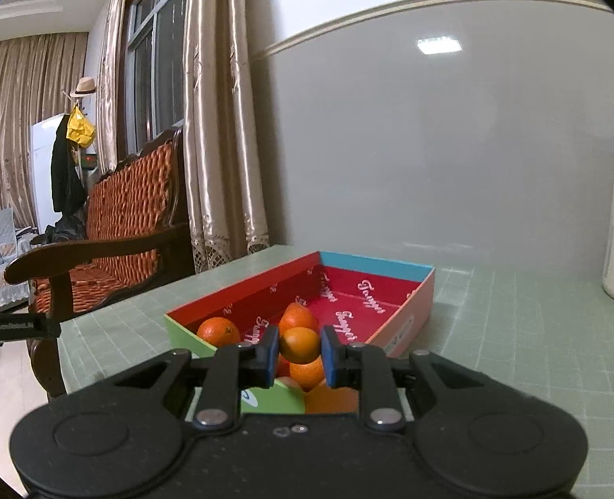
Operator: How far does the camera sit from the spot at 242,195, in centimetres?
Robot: ~72.8 cm.
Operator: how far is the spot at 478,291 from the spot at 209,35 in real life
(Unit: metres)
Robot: ~0.842 m.
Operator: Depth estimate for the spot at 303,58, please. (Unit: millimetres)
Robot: ~614 mm.
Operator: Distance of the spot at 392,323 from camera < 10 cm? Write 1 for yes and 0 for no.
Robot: 0
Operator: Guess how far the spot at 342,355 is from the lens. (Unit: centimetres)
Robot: ~9.6 cm.
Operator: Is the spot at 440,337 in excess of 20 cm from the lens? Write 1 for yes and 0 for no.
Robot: 1
